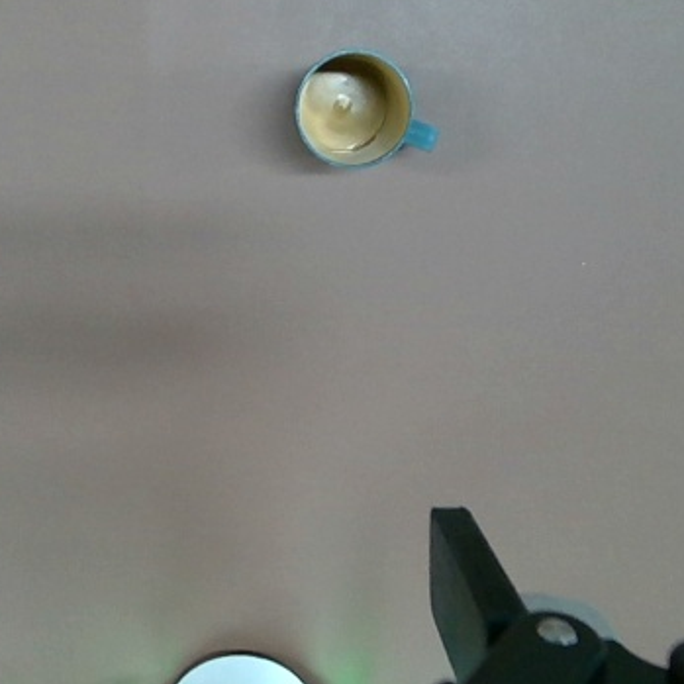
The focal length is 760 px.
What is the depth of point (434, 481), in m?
0.683
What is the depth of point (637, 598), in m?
0.700
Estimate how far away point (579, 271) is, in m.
0.641
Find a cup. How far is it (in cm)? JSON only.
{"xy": [355, 98], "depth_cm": 61.7}
